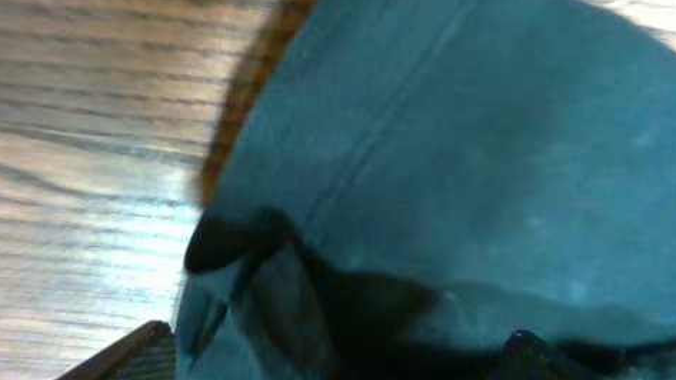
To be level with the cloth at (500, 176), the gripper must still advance 3.7 cm.
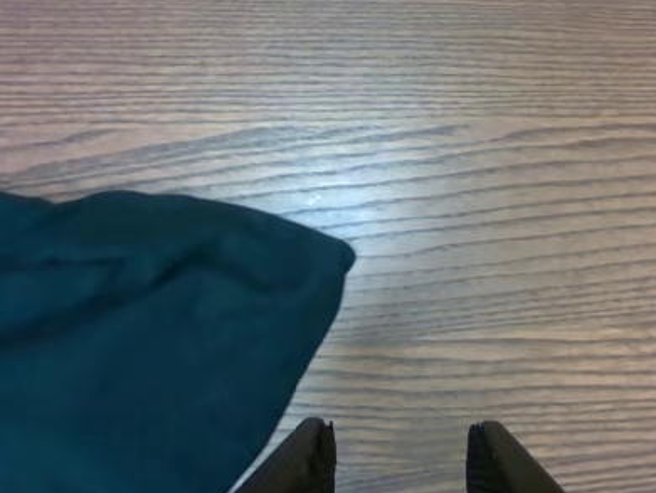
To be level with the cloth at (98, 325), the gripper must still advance 16.5 cm.
